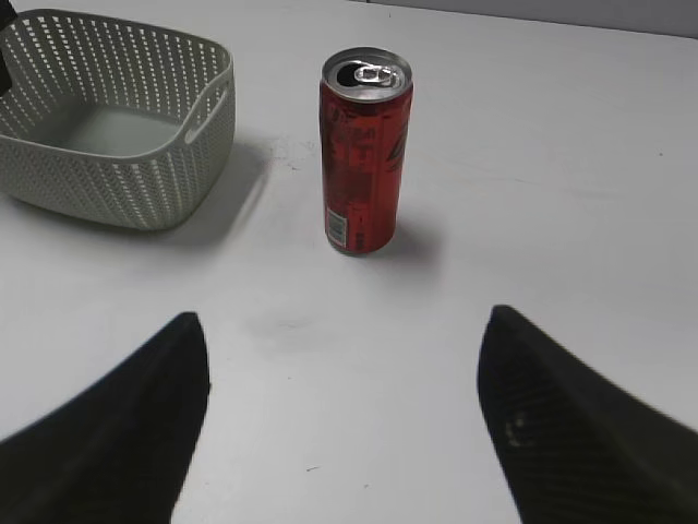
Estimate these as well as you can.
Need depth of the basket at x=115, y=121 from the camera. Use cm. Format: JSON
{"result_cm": 48.8}

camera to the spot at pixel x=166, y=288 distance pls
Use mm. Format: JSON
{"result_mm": 375}

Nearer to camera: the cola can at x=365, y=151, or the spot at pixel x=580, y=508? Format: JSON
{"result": "spot at pixel x=580, y=508"}

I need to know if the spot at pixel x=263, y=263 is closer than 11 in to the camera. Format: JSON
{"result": false}

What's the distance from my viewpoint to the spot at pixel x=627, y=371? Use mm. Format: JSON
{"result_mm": 337}

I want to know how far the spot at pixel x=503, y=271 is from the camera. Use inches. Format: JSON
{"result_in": 15.2}

